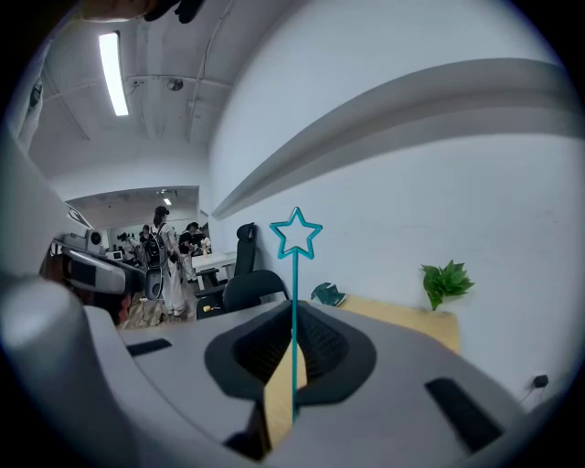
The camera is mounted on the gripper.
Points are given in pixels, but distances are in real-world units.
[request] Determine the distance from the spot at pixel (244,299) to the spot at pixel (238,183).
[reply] I'd say 950mm.
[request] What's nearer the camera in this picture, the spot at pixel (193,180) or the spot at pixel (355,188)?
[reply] The spot at pixel (355,188), it seems.
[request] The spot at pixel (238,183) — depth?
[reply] Roughly 1134mm from the viewpoint.
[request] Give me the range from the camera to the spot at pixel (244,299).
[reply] Roughly 879mm.
